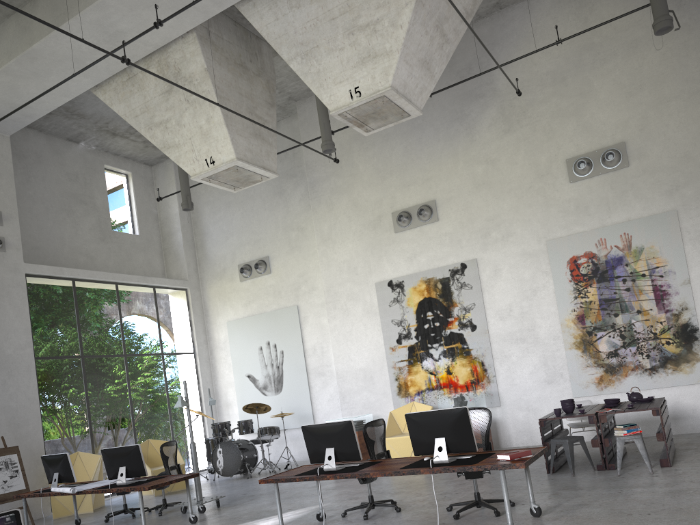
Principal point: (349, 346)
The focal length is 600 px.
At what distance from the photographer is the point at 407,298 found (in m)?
13.0

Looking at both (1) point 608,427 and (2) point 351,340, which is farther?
(2) point 351,340

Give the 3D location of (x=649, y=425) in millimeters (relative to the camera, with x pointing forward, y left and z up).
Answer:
(10660, -5309, -1412)

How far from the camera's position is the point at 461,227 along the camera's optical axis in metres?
12.4

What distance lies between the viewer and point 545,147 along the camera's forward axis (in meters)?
11.5

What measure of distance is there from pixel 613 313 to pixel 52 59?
10693 millimetres

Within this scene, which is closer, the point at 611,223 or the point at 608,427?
the point at 608,427

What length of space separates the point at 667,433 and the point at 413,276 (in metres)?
6.15

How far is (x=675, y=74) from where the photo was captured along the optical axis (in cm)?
1038

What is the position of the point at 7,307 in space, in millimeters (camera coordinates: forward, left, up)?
(11827, 6739, 750)

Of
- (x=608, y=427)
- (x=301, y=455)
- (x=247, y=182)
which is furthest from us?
(x=301, y=455)

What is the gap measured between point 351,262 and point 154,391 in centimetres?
2389

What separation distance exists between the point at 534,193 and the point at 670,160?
232cm

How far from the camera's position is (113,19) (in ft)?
30.6

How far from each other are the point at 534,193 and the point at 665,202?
7.51ft

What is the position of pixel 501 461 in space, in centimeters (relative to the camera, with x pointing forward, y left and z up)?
(577, -146, -111)

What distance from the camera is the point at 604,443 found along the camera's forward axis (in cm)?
824

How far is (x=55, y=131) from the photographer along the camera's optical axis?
14068 millimetres

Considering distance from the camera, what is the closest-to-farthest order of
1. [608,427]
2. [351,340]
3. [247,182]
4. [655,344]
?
[608,427]
[655,344]
[247,182]
[351,340]

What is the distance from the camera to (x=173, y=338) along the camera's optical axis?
45294mm

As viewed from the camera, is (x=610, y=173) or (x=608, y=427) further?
(x=610, y=173)

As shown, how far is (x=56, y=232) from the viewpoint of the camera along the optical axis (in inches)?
548

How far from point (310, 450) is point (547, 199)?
7301mm
